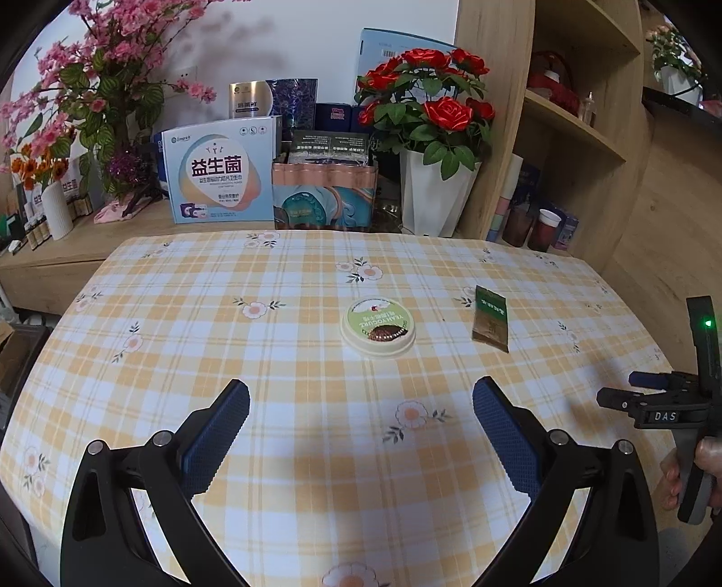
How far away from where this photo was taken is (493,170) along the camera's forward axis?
47.8 centimetres

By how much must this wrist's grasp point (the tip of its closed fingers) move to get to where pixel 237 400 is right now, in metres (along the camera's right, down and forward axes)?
(-0.047, 0.004, -0.035)

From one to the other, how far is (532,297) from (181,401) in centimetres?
53.0

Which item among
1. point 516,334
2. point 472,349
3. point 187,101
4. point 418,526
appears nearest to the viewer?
point 418,526

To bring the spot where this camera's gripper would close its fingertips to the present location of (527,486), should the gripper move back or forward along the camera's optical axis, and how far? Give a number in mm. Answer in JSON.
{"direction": "back", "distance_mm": 74}

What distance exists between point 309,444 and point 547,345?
34.2 cm

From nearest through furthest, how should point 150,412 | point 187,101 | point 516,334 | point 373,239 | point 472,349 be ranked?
point 150,412, point 472,349, point 516,334, point 373,239, point 187,101

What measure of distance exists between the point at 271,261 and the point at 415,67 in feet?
1.347

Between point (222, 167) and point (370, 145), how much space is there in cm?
33.5

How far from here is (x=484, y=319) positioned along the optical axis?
343mm

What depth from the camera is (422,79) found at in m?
0.343

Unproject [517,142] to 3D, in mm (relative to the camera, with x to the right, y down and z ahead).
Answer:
(526, -522, 705)

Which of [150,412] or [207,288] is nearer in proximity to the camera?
[150,412]

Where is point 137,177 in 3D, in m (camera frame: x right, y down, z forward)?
(-0.678, -0.376, 0.583)

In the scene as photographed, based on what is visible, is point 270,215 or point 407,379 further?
point 270,215

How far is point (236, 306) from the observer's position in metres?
0.329

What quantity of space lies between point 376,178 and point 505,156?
0.267 m

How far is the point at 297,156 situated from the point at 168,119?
21.61 inches

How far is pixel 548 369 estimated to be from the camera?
29.8 centimetres

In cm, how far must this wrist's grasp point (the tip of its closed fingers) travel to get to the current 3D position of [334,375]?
14.7

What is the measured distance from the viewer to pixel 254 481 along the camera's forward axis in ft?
0.580

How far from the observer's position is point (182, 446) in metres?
0.061

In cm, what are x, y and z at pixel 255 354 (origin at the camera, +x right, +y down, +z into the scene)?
(-11.0, 5.7, 27.7)

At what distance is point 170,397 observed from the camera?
0.218 meters

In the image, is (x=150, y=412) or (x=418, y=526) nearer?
(x=418, y=526)

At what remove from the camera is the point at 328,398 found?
250 millimetres

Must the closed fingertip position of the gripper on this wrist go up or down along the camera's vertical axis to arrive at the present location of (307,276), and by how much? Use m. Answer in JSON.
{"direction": "up", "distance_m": 0.068}
